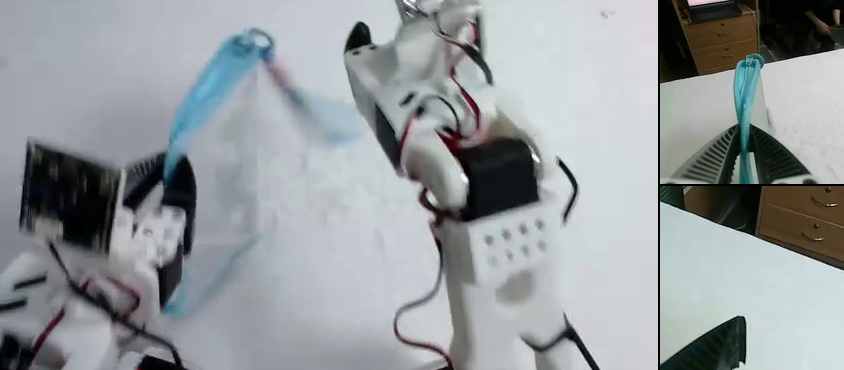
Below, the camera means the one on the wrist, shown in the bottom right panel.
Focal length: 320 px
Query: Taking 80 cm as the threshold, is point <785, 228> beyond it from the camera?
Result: yes
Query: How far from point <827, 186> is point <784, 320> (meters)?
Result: 0.949 m
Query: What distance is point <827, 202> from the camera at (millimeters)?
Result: 1313 mm
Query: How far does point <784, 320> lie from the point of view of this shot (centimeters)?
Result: 44.7 cm
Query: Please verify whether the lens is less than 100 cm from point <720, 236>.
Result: yes
